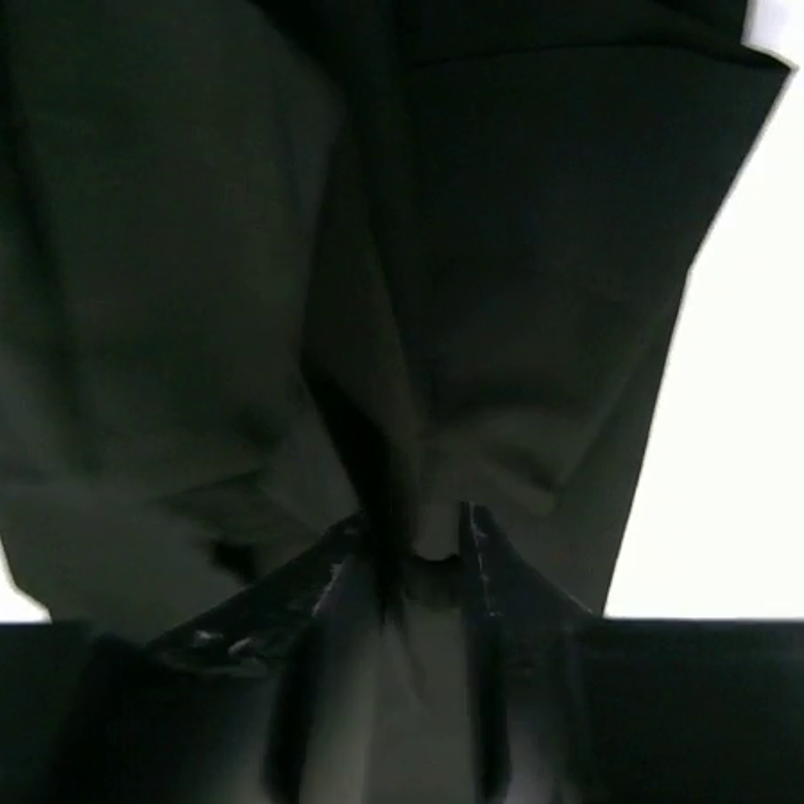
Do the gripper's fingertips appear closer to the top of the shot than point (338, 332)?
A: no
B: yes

A

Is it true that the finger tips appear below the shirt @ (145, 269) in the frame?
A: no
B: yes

B

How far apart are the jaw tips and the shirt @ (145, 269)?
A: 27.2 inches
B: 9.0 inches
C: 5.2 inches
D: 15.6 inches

C

